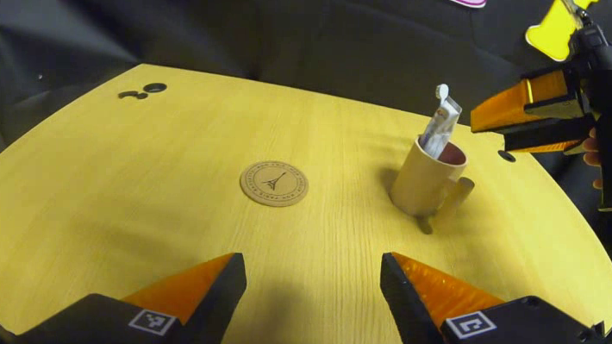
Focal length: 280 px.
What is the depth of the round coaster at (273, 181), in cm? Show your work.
Physical span ≈ 8.9 cm
Edge pixels: (240, 184), (307, 184)
Span in the image = 307 - 240 = 67 px
Distance = focal length × physical span / span in the image = 280 × 8.9 / 67 = 37.2 cm
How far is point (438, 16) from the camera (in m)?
0.487
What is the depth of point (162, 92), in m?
0.515
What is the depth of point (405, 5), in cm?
48.1
